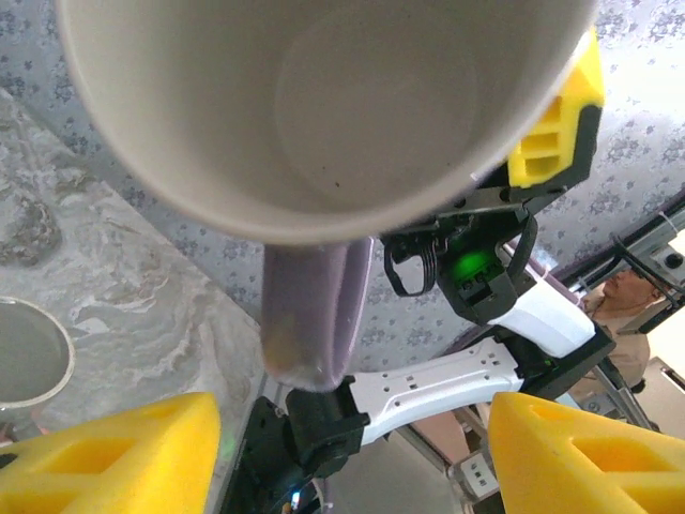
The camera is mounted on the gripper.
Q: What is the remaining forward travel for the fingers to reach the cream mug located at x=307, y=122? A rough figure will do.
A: 9 cm
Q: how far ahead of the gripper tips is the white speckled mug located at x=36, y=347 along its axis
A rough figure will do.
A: 13 cm
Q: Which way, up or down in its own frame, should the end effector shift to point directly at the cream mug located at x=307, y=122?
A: Up
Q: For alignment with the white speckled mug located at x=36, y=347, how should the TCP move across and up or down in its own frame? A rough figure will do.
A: Left: 19 cm, down: 9 cm
